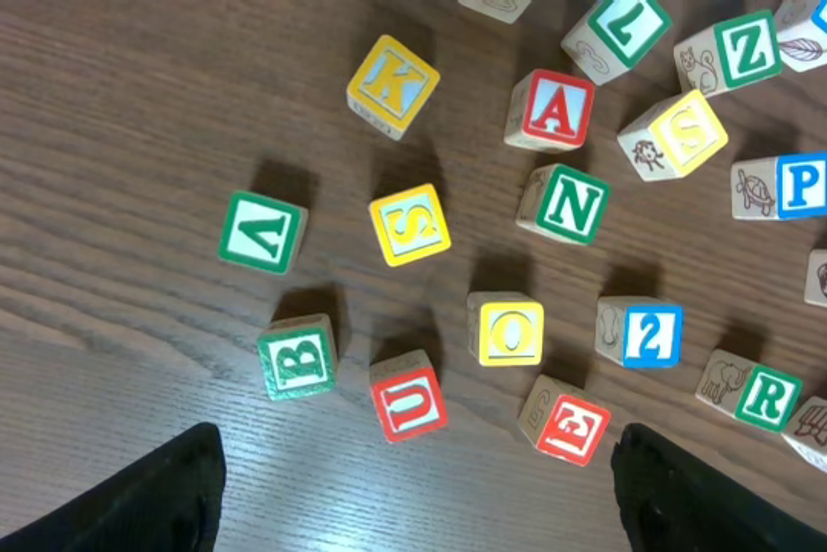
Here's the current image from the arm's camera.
The axial distance from the jaws to the green-framed cube near <567, 197> is 14.7 cm.
The horizontal offset in the image from the tool tip to the green-edged cube near <267, 221> is 6.3 cm left.
Right now, the yellow block near <406, 213> is 13.8 cm from the gripper tips.
